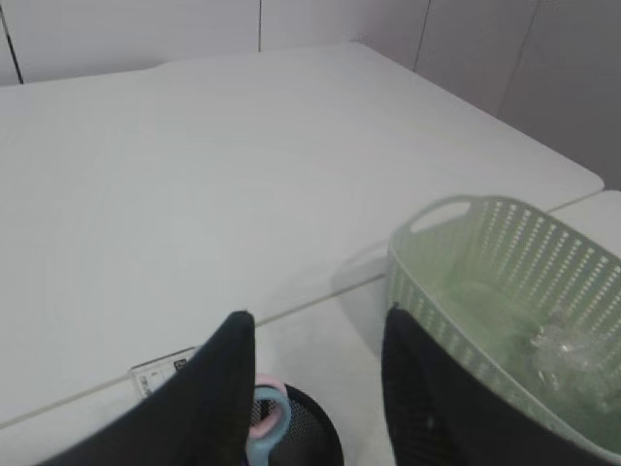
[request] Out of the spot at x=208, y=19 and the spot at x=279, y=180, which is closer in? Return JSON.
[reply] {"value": "spot at x=279, y=180"}
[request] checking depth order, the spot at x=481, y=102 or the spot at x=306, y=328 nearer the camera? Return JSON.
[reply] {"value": "spot at x=306, y=328"}
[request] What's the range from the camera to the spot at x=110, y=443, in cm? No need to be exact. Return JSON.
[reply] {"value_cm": 7}
